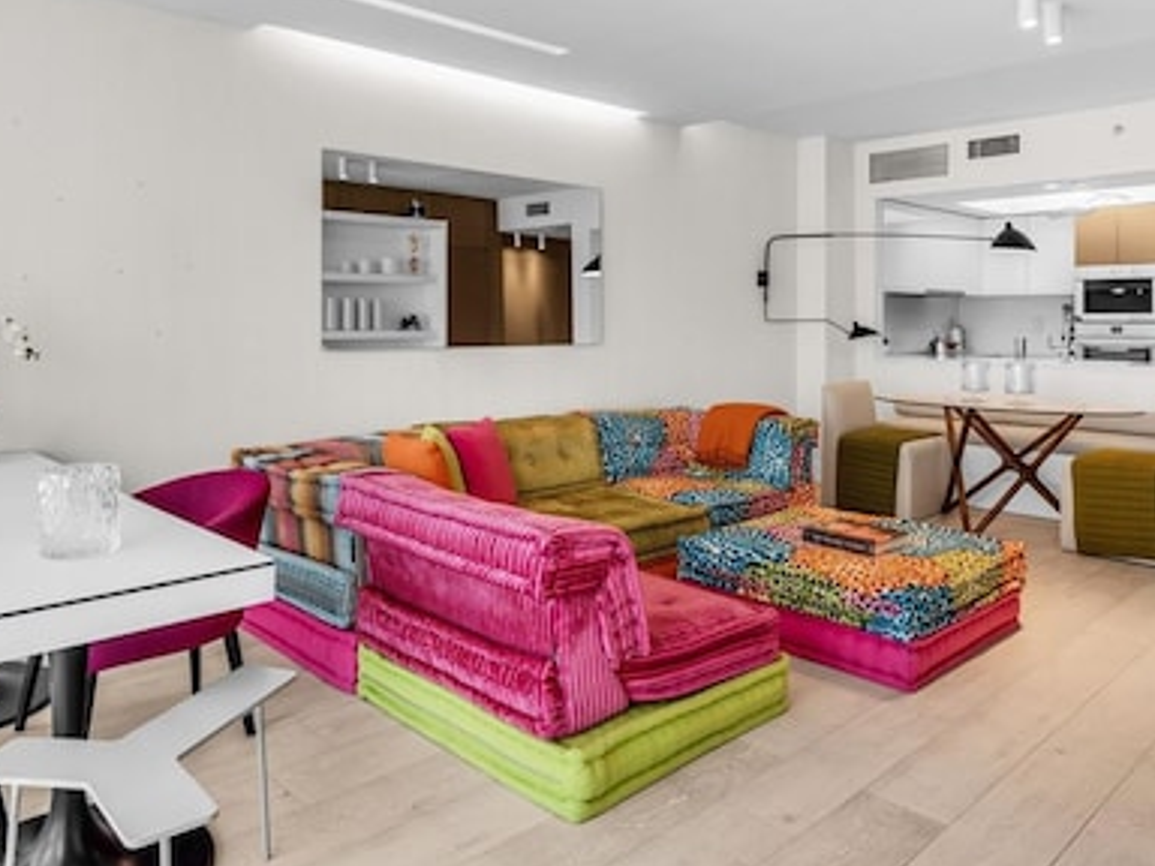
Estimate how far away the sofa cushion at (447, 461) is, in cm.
421.9
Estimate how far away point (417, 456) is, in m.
4.082
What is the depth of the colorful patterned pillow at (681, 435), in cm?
559.4
